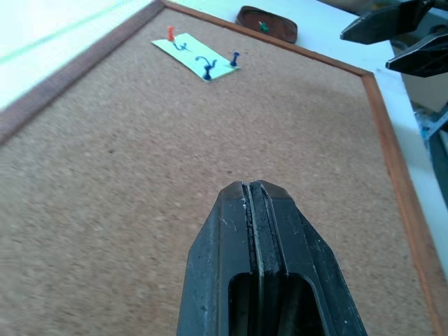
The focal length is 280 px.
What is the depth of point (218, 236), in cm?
6.7
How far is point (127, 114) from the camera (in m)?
0.20
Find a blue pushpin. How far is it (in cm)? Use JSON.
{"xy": [235, 54], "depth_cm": 28.3}
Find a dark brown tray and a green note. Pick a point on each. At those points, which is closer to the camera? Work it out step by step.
Dark brown tray: at (282, 28), depth ≈ 40.4 cm
Green note: at (192, 50), depth ≈ 28.5 cm
Depths: 28.5 < 40.4
Closer to the camera: green note
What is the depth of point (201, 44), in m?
0.30
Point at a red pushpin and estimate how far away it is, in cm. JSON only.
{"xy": [170, 27], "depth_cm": 30.4}
